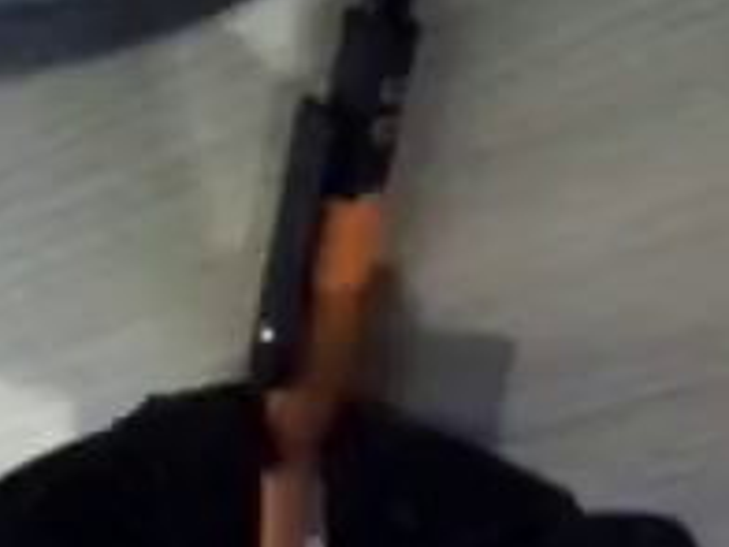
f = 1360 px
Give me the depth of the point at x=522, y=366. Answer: About 19.4 cm from the camera.
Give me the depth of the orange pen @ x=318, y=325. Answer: About 18.9 cm from the camera.
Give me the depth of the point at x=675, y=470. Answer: About 20.1 cm from the camera.
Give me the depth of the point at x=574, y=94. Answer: About 17.1 cm from the camera.
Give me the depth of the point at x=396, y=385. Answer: About 19.7 cm from the camera.
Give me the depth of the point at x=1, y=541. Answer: About 14.6 cm from the camera.
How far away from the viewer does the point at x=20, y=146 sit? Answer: It's 18.0 cm away.
